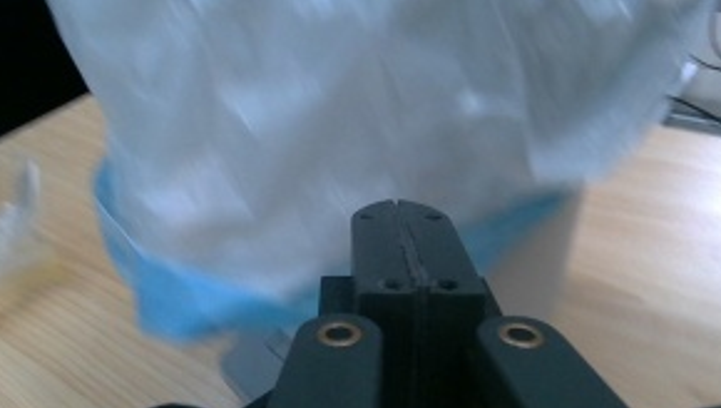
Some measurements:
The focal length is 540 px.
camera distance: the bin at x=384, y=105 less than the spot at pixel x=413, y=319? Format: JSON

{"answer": false}

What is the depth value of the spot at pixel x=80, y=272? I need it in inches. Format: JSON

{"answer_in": 16.0}

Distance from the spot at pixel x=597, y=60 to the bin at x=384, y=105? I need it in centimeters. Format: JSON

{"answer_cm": 7.2}

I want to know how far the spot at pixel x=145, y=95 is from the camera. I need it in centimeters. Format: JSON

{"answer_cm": 15.7}

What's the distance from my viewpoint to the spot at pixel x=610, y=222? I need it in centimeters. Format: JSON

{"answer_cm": 38.8}

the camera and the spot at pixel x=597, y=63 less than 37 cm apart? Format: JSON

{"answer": true}

